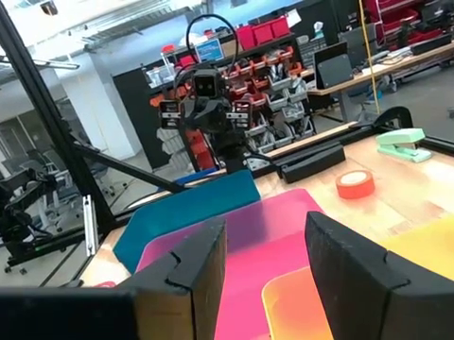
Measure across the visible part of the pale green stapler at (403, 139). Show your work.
Real span ≈ 5.7 cm
Opposite edges: (403, 128), (403, 159)
Span in the image = 159 - 128 = 31 px
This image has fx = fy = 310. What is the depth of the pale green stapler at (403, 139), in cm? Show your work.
Depth = focal length * real span / span in the image = 310 * 5.7 / 31 = 57.0 cm
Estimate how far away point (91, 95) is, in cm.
478.4
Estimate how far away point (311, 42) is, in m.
3.65
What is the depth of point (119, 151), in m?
5.02
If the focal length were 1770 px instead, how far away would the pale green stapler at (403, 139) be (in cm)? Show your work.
Depth = focal length * real span / span in the image = 1770 * 5.7 / 31 = 325.5 cm
